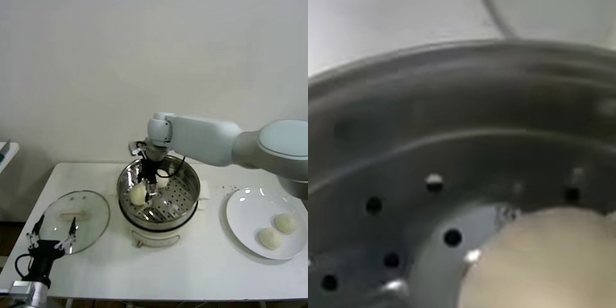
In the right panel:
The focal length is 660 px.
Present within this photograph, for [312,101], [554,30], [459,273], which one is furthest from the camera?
[554,30]

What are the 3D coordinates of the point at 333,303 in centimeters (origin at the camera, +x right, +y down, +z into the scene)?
(-4.8, 5.7, 25.2)

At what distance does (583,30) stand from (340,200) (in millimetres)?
229

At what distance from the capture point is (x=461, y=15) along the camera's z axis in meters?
0.436

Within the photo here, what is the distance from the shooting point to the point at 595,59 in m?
0.198

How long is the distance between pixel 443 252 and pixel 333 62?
0.218m

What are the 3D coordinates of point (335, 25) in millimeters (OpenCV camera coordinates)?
(-81, -83, 442)

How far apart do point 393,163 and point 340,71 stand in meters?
0.074

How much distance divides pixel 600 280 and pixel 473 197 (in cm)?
7.1

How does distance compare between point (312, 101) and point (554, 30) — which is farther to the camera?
point (554, 30)

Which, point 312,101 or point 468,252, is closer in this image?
point 312,101

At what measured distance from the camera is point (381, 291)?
252mm

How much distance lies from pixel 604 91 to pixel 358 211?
0.357ft

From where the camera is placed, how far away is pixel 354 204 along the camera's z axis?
25.9 centimetres

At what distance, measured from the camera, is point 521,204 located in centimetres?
25.6

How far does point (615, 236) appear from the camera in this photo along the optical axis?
0.711ft

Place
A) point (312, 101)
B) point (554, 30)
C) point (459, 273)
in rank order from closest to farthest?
1. point (312, 101)
2. point (459, 273)
3. point (554, 30)

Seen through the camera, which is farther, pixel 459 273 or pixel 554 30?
pixel 554 30

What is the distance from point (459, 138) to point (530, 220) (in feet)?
0.169

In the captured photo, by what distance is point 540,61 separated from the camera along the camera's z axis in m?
0.198

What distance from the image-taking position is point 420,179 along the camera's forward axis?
0.260m

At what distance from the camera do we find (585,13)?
16.84 inches

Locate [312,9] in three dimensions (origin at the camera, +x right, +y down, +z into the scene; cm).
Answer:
(-9.5, -9.3, 44.6)
